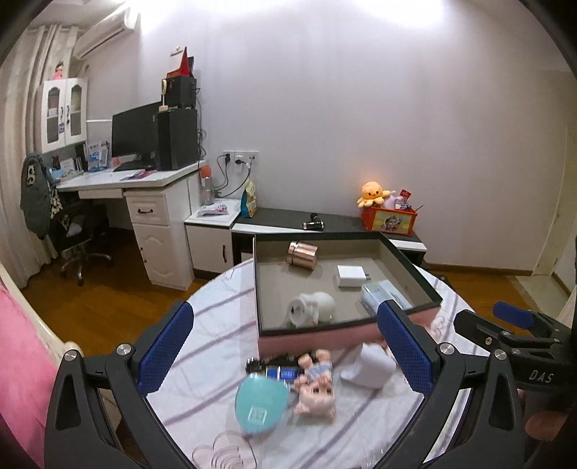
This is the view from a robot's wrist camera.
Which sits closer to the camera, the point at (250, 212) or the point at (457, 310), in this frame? the point at (457, 310)
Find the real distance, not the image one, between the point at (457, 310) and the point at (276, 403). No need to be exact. Close to 37 cm.
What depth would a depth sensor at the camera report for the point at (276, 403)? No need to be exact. 17 cm.
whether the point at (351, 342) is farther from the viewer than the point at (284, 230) Nope
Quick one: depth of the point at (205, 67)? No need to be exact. It's 111 cm away.
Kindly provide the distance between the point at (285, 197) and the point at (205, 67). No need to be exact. ~110 cm
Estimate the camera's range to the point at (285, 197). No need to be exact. It's roughly 149 cm from the lens.
